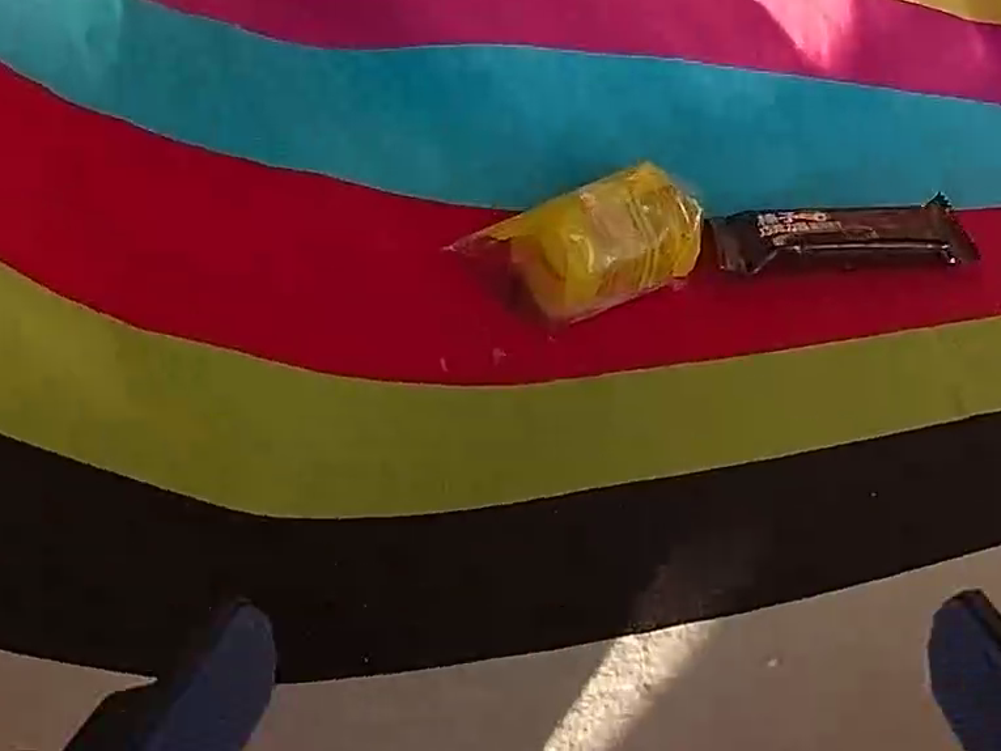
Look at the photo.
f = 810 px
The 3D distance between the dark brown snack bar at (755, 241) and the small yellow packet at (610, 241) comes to 6.4 cm.
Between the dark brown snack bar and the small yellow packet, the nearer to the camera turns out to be the small yellow packet.
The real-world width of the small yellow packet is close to 3.7 cm.
